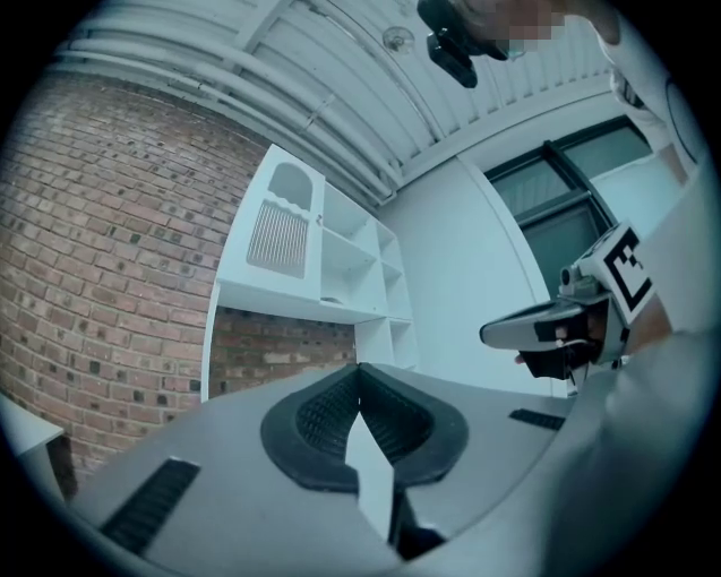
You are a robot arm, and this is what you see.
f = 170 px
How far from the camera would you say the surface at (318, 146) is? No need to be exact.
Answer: approximately 108 centimeters
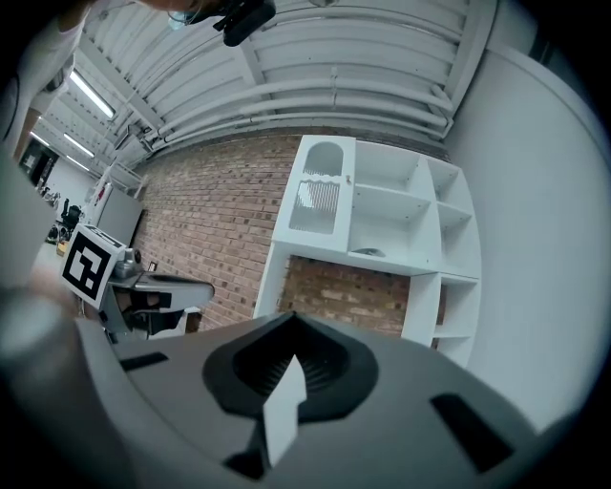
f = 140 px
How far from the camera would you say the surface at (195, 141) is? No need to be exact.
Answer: approximately 149 centimeters
